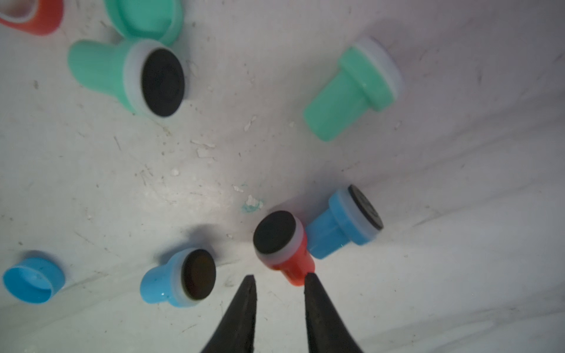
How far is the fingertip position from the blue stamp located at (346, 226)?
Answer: 0.041 meters.
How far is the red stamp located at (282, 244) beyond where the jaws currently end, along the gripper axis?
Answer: 0.006 meters.
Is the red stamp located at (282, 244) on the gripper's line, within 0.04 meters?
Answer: Yes.
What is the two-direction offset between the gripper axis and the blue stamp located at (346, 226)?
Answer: Right 0.029 meters, then up 0.029 meters.
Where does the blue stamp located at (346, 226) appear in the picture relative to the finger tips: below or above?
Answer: Above.
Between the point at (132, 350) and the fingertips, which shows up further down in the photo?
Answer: The point at (132, 350).
